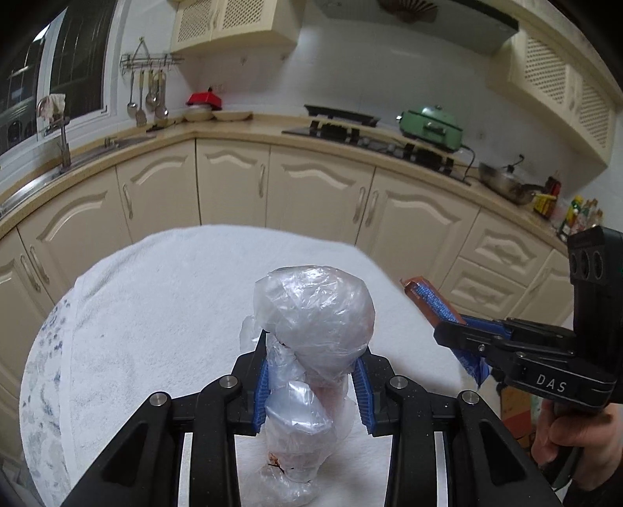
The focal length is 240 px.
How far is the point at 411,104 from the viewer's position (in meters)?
1.08

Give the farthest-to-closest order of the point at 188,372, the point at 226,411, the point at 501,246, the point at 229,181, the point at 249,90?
the point at 249,90 > the point at 229,181 > the point at 501,246 > the point at 188,372 > the point at 226,411

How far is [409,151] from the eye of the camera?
94.9 cm

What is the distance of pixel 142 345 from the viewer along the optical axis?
22.1 cm

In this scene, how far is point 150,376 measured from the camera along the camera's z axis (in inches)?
7.63

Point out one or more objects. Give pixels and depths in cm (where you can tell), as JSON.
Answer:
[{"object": "white towel-covered counter", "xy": [162, 298], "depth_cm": 28.4}, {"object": "crumpled clear plastic bag", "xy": [315, 309]}]

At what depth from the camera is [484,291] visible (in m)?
0.93

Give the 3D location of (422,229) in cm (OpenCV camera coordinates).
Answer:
(42.6, -9.9, 90.5)

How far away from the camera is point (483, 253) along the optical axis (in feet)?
2.79

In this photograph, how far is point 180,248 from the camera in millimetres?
370

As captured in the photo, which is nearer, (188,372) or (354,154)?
(188,372)

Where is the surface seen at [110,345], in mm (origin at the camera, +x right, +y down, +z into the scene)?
(-236, 100, 208)

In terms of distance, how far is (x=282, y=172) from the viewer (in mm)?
976

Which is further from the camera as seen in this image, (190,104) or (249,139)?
(190,104)

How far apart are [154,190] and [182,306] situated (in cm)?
83.6

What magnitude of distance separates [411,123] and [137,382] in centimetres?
102.1

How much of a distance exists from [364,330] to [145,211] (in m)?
1.05

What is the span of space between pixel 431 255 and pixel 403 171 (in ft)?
1.19
